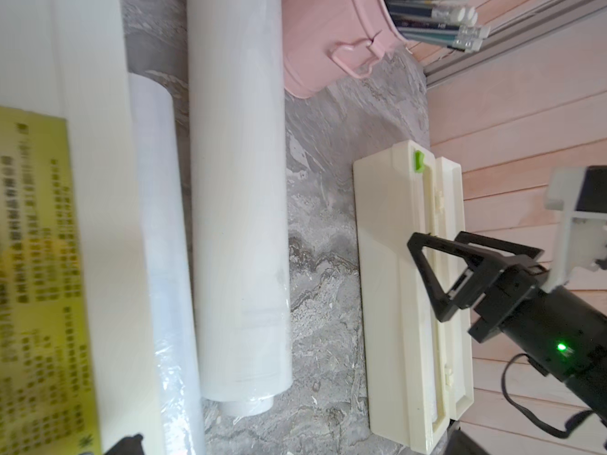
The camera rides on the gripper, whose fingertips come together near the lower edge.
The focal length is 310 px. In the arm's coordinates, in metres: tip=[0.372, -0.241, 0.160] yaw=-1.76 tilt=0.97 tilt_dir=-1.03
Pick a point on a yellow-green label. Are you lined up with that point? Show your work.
Yellow-green label: at (4, 159)
Spot straight below the gripper: (196, 407)
Error right in the picture ≈ -0.067 m
Error up in the picture ≈ 0.081 m
Picture right, in the arm's axes = (cos(yaw), sin(yaw)) = (cos(-1.76), sin(-1.76)) = (-0.188, -0.982)
Picture up, in the arm's axes = (-sin(yaw), cos(yaw)) = (0.982, -0.188)
Move = error right · picture right + error up · picture up = -0.067 · (-0.188, -0.982) + 0.081 · (0.982, -0.188) = (0.092, 0.051) m
Target = tip + move = (0.372, -0.241) + (0.092, 0.051) = (0.464, -0.190) m
Length of the move = √(0.092² + 0.051²) = 0.105 m
Lined up (within 0.02 m)? 0.105 ≥ 0.02, so no
